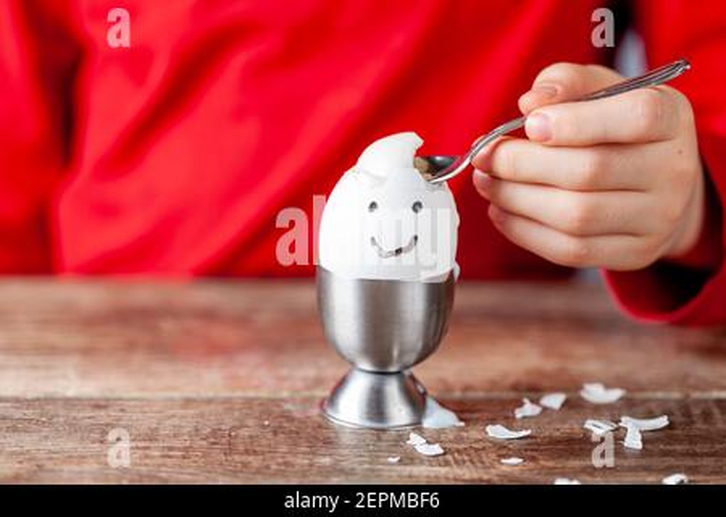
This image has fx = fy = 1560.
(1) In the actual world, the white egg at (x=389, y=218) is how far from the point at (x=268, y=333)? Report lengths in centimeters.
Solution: 16.0 centimeters
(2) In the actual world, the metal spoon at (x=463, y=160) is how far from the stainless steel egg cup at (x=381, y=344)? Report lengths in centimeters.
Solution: 7.9 centimeters
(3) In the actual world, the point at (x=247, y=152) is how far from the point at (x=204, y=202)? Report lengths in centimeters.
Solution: 3.9 centimeters
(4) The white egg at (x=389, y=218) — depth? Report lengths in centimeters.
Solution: 57.2 centimeters
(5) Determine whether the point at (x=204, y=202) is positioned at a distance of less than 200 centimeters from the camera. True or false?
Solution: true
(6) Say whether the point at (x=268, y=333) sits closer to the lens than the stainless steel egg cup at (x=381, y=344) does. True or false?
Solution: false
